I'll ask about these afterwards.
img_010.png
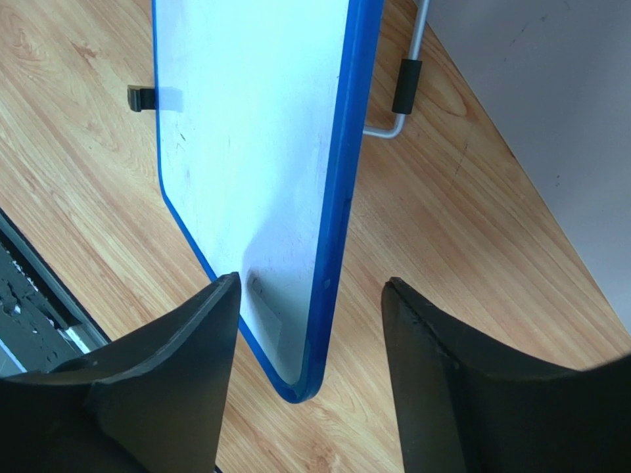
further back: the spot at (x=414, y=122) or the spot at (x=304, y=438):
spot at (x=304, y=438)
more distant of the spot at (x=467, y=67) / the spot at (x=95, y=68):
spot at (x=95, y=68)
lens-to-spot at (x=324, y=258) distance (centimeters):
10.5
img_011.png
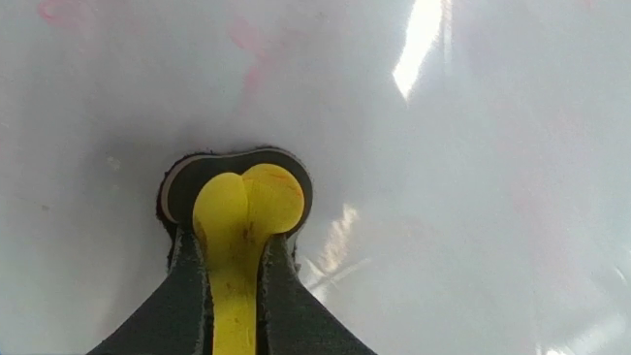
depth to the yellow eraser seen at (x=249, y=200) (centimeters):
13.3
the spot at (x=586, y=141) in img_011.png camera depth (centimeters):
18.0
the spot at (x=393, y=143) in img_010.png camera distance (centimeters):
23.6
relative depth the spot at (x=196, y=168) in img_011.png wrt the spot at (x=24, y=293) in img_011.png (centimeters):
-2.8
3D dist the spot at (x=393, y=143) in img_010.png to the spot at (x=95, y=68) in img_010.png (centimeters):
22.6
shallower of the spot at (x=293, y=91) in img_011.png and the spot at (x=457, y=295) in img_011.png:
spot at (x=293, y=91) in img_011.png
